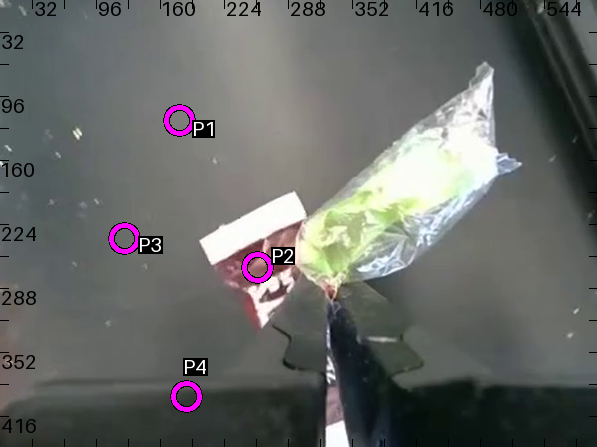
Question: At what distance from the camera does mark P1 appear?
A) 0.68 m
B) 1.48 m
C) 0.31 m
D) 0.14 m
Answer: D

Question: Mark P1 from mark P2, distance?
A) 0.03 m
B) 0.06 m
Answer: B

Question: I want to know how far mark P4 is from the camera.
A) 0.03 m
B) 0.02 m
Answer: A

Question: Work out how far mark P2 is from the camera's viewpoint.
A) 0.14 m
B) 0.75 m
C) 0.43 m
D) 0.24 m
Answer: A

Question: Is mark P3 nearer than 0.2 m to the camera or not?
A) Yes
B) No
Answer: A

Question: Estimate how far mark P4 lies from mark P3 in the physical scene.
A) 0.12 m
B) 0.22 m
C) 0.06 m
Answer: A

